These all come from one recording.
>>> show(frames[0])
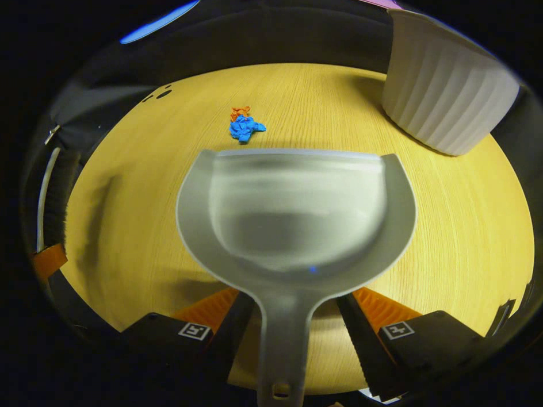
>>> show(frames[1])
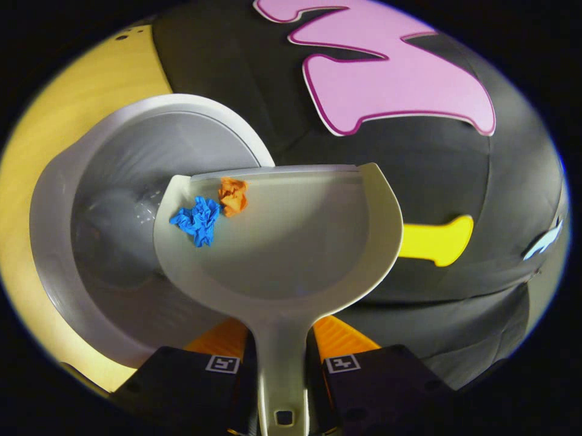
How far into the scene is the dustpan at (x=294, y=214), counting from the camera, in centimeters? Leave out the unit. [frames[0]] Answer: 16.4
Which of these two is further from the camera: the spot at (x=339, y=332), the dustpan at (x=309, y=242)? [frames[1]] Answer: dustpan at (x=309, y=242)
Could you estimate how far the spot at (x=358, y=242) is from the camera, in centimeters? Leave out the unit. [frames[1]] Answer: 15.9
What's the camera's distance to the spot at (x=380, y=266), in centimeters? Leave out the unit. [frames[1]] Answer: 12.5
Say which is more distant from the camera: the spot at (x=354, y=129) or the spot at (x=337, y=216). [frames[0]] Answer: spot at (x=354, y=129)
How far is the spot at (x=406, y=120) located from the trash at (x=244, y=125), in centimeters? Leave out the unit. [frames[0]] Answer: 22.2
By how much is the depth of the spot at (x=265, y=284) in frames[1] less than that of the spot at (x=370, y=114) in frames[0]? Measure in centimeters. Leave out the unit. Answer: 7.7
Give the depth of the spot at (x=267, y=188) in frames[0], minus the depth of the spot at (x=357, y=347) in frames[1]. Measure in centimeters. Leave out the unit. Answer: 10.4
